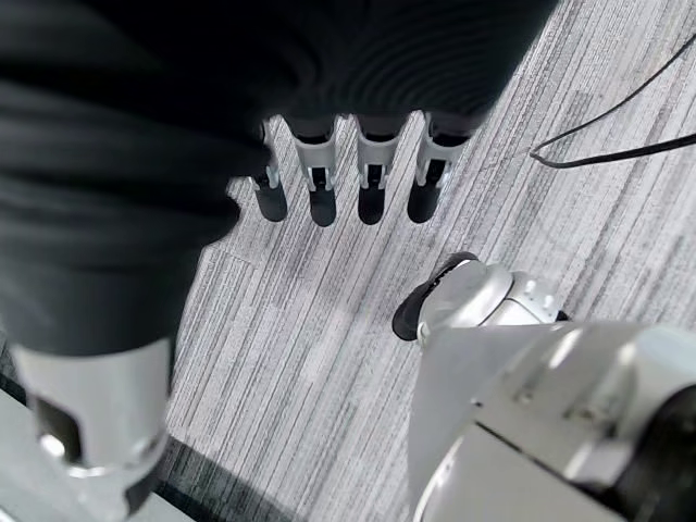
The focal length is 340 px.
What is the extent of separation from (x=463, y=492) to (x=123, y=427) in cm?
9.6

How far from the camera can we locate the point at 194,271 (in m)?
0.064

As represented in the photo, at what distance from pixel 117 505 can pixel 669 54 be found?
77.9 centimetres

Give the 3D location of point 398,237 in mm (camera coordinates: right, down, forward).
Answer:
(106, -63, 541)

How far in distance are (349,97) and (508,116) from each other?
0.557m

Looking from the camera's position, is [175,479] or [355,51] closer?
[355,51]

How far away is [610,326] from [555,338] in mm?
16

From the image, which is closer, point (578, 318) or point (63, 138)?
point (63, 138)

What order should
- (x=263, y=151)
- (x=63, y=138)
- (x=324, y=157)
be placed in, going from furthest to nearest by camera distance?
(x=324, y=157)
(x=263, y=151)
(x=63, y=138)

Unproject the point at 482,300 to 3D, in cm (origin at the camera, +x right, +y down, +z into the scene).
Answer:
(12.0, 1.8, 27.5)

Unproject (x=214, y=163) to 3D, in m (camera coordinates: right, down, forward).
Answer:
(-0.018, -0.018, 0.054)

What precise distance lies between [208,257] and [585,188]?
59.4cm

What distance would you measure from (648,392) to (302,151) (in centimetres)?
13.4

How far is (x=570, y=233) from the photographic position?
0.510 metres

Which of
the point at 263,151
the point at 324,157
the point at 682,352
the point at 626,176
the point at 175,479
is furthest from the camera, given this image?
the point at 175,479

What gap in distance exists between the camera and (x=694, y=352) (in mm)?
89

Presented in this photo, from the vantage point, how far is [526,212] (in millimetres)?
517

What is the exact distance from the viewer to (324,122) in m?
0.112

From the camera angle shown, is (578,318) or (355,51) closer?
(355,51)

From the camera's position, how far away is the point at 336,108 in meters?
0.074

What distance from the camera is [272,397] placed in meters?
0.574

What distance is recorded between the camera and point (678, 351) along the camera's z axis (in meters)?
0.090

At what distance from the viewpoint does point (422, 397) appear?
0.612 ft
